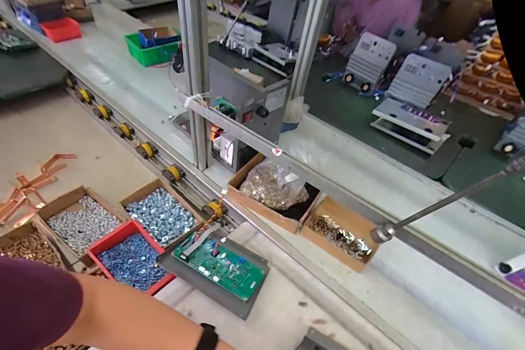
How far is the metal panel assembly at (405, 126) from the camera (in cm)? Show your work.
Endpoints: (374, 108), (446, 140)
Actual size ≈ 28.4 cm
Apparent size = sqrt((446 - 374)^2 + (140 - 108)^2) = 79 px
Focal length ≈ 260 px
Depth = focal length * actual size / apparent size = 260 * 28.4 / 79 = 93.5 cm
